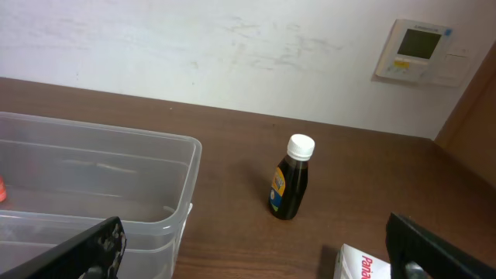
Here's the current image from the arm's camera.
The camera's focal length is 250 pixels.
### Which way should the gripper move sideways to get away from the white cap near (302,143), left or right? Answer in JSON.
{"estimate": "left"}

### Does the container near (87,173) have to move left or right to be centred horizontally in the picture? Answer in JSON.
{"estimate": "right"}

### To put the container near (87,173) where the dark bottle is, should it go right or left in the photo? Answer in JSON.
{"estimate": "right"}

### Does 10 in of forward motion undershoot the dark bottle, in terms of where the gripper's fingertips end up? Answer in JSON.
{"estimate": false}

